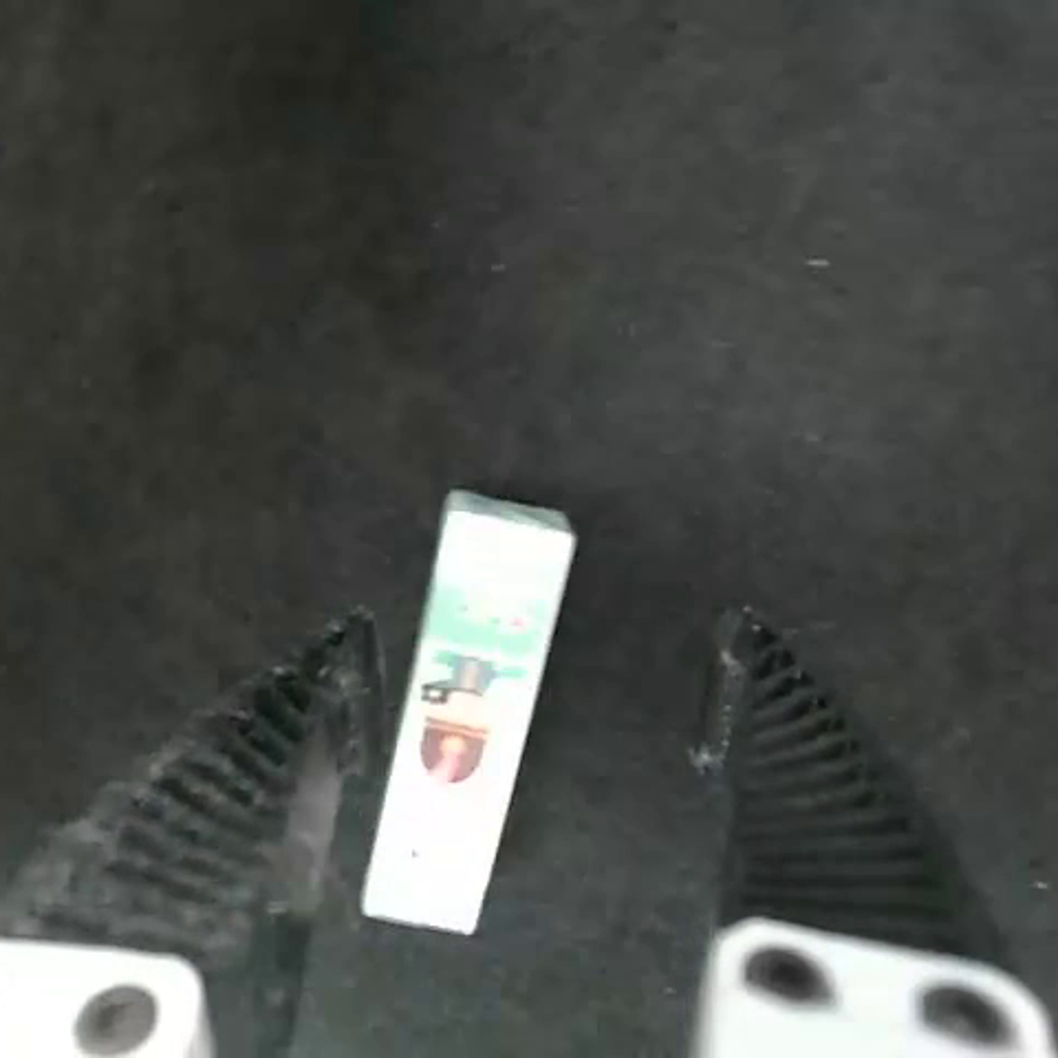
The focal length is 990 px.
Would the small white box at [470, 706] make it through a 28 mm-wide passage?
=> yep
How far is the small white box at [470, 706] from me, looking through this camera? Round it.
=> 14 cm
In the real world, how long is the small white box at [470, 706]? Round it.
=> 7 cm
